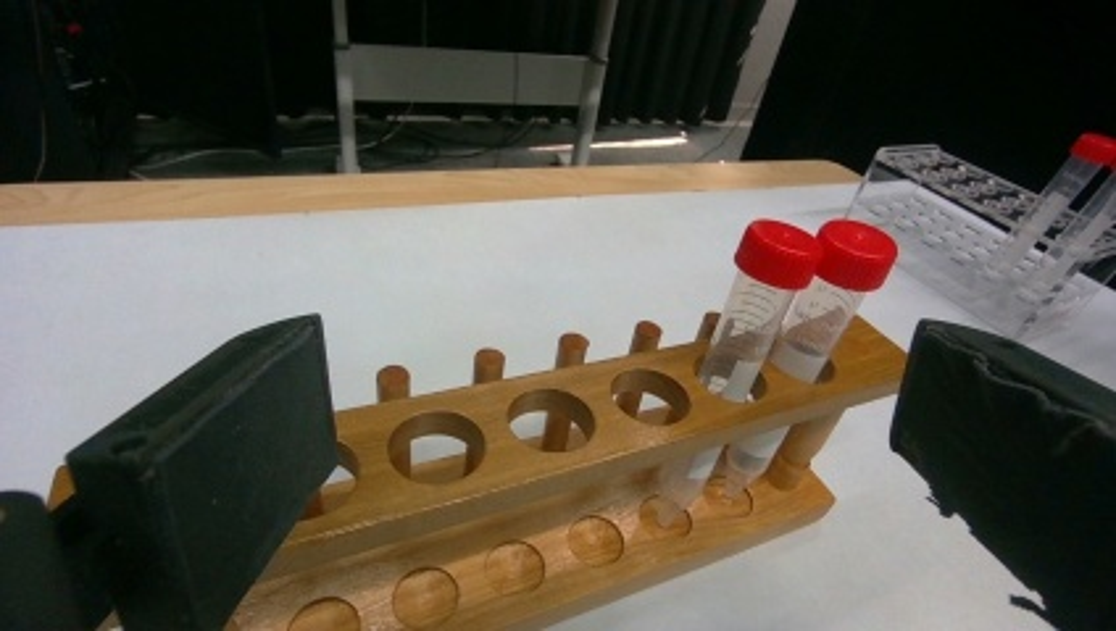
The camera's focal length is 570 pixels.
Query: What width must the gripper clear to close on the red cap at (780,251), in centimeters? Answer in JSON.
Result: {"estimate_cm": 1.9}
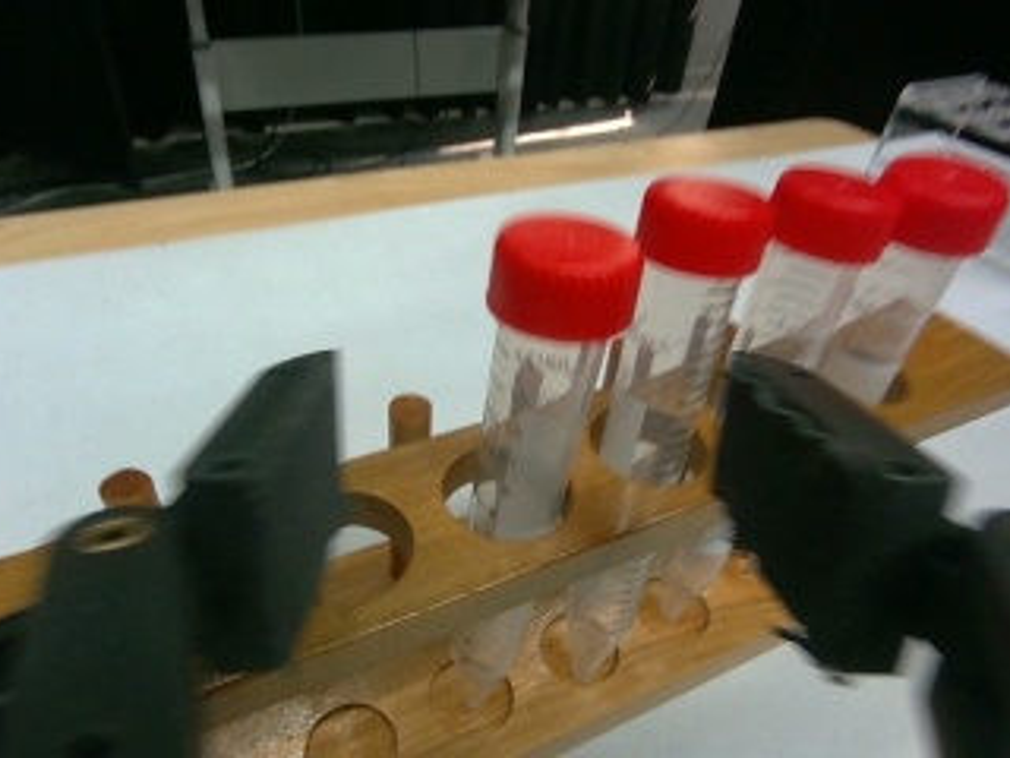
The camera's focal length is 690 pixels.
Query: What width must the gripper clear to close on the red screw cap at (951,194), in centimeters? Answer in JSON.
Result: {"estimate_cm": 2.1}
